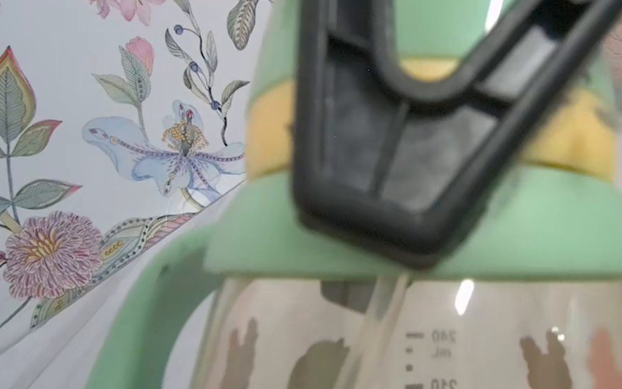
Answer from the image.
The depth at pixel column 47, row 98 is 57.4 cm.
Pixel column 13, row 121 appears at a camera distance of 55.6 cm.
From the lens, pixel column 33, row 37 is about 55.9 cm away.
Pixel column 217, row 48 lies at a distance from pixel column 33, row 37 of about 21.3 cm.
